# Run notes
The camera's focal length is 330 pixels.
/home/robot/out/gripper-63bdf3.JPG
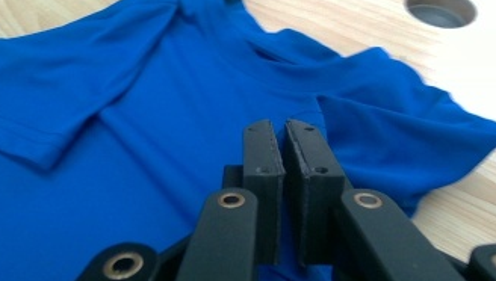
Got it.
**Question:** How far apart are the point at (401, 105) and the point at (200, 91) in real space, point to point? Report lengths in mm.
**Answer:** 115mm.

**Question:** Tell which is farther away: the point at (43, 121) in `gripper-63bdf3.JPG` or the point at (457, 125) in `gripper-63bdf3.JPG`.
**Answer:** The point at (43, 121) in `gripper-63bdf3.JPG`.

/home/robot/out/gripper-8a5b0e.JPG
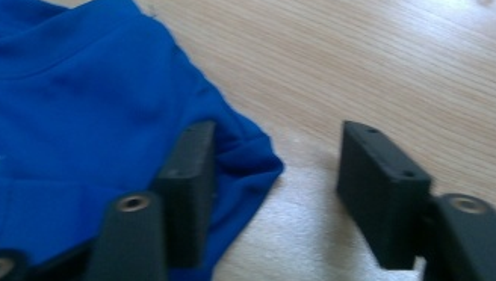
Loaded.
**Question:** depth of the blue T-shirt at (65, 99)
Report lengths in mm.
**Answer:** 110mm.

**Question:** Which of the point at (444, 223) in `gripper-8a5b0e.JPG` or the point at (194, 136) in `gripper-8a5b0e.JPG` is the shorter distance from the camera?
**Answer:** The point at (444, 223) in `gripper-8a5b0e.JPG`.

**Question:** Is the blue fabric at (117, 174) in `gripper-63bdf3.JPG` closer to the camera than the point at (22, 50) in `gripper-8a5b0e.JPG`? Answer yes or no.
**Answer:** No.

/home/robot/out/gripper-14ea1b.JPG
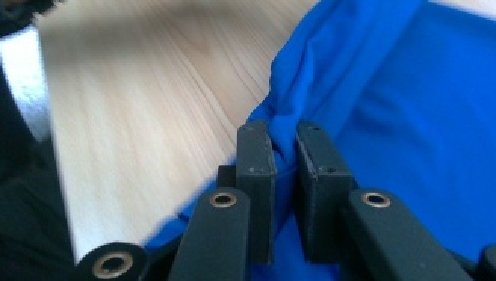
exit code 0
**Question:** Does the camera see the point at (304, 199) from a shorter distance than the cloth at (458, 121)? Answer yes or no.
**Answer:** Yes.

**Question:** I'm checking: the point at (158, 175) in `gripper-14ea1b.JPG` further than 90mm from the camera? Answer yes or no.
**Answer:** Yes.

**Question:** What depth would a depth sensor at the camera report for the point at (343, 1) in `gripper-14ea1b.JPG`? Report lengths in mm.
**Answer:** 142mm.

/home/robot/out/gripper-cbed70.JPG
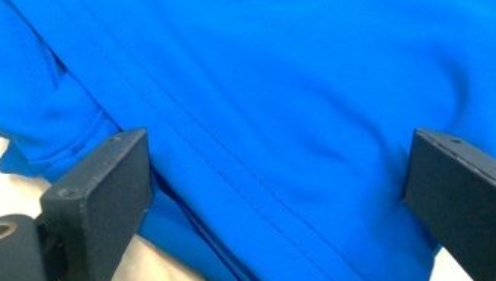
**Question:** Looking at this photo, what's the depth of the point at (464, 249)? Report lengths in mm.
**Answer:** 73mm.

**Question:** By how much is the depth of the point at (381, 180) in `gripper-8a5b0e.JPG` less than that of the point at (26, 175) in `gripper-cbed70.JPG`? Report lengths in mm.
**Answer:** 20mm.

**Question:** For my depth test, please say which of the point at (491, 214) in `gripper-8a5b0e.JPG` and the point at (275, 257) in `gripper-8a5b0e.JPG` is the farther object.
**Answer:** The point at (275, 257) in `gripper-8a5b0e.JPG`.

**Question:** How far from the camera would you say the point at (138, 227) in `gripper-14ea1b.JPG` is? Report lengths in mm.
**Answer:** 148mm.

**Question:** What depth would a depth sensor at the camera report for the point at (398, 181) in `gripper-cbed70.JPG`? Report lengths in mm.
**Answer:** 98mm.

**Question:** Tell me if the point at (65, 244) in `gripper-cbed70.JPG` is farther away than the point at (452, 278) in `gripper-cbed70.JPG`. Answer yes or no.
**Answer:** No.

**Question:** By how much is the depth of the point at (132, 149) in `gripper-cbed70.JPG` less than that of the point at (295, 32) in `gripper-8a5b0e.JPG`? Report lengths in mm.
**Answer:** 60mm.

